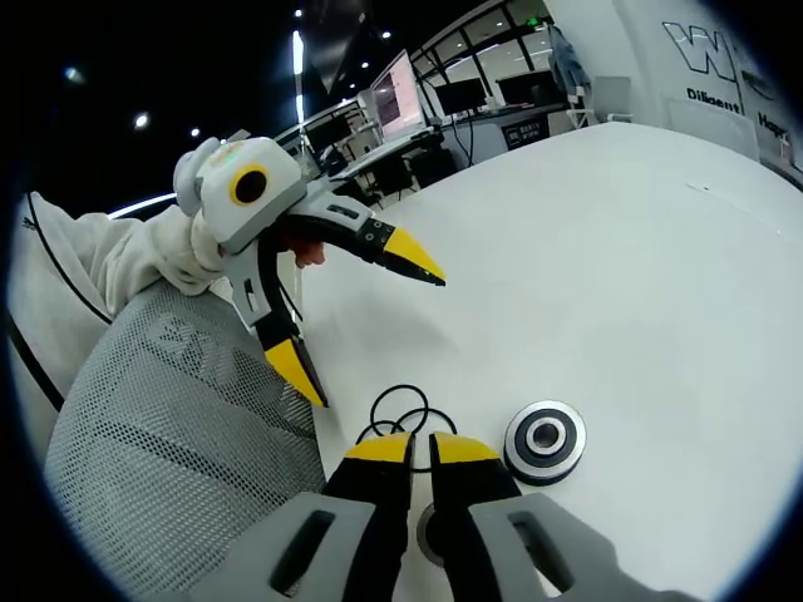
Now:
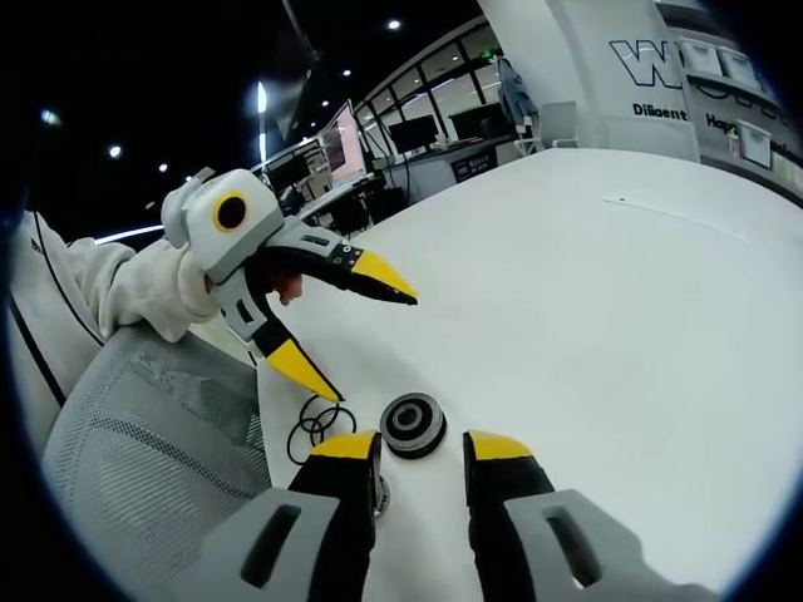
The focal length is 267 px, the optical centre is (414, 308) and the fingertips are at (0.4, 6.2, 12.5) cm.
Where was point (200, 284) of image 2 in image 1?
[214, 249]
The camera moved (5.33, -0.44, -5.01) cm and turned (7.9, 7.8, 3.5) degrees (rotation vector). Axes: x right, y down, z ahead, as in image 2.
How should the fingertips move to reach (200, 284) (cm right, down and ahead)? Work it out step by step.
Same point in image 1: (214, 249)
Lens distortion: too large to triangulate
Depth ~ 17.6 cm
Right of the camera ~ -18.6 cm
Down from the camera ~ -2.2 cm
Offset = (right, down, depth) - fingertips = (-18.6, -2.2, 17.6) - (0.4, 6.2, 12.5) = (-19.0, -8.4, 5.1) cm
Is that point where the fingertips would close? no
